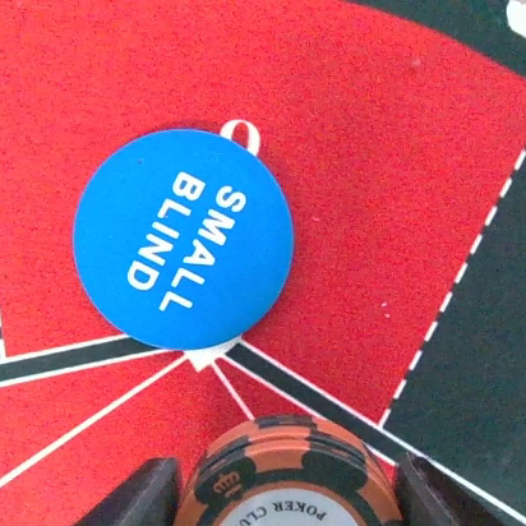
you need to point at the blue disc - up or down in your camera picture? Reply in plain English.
Up, in the image.
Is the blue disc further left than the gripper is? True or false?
True.
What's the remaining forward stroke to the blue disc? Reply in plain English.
Something like 35 millimetres.
